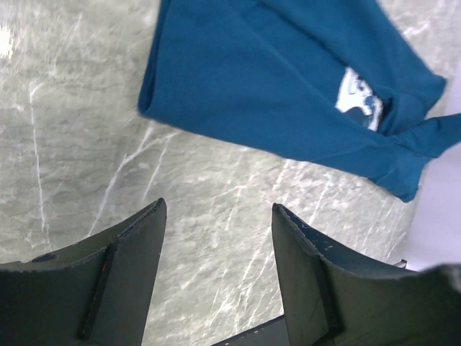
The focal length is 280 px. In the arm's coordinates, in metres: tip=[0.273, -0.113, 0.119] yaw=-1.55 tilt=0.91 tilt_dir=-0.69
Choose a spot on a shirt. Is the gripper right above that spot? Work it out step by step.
Shirt: pixel (274, 79)
Where the gripper would land: (138, 172)
Error right in the image: about 0.145 m
Error up in the image: about 0.080 m
Image right, in the arm's axes = (cos(yaw), sin(yaw)) = (cos(-1.55), sin(-1.55)) = (0.021, -1.000)
Image up, in the arm's axes = (-sin(yaw), cos(yaw)) = (1.000, 0.021)
Move = error right * image right + error up * image up = 0.145 * (0.021, -1.000) + 0.080 * (1.000, 0.021) = (0.083, -0.143) m
Goal = tip + move = (0.273, -0.113) + (0.083, -0.143) = (0.356, -0.256) m
Distance to move = sqrt(0.083^2 + (-0.143)^2) = 0.165 m
Lined up (within 0.02 m)? 0.165 >= 0.02, so no
